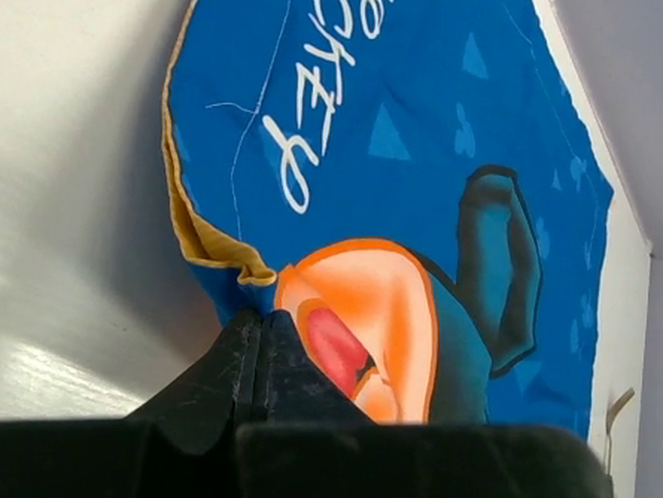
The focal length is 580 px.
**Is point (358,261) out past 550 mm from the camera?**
Nope.

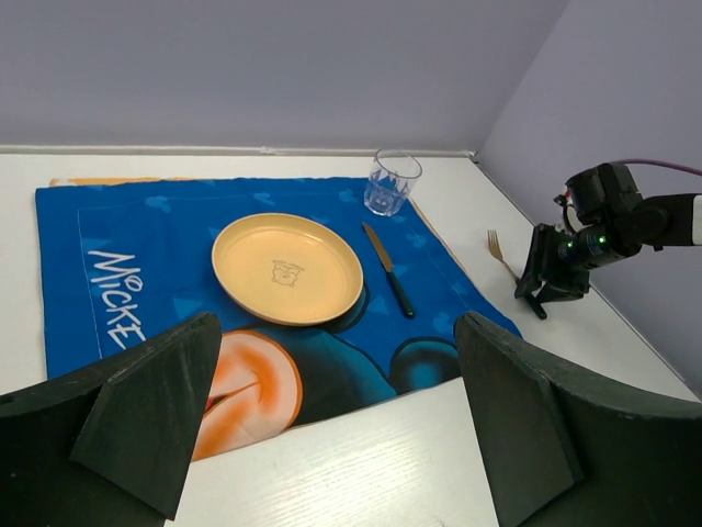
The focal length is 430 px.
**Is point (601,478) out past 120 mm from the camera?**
Nope.

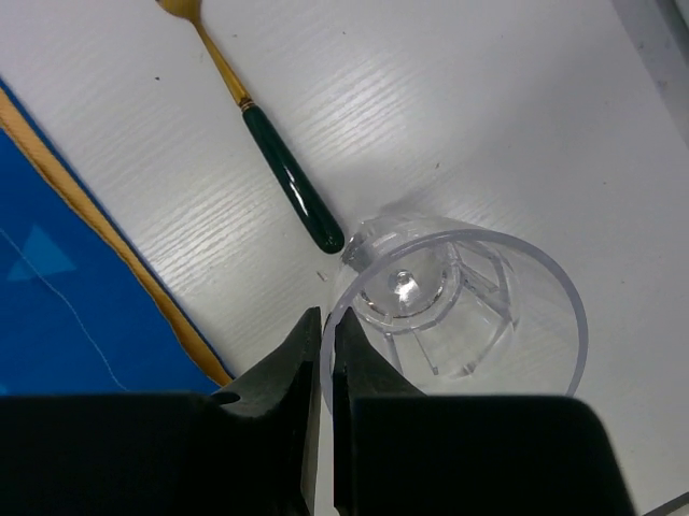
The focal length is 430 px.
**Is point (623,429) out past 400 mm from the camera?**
Nope.

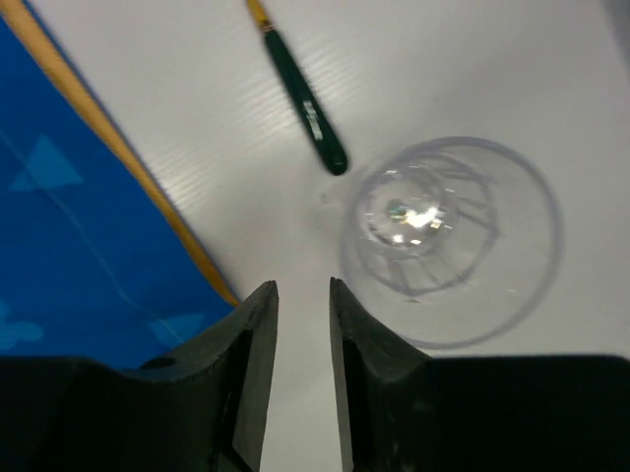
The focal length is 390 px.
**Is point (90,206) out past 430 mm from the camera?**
Nope.

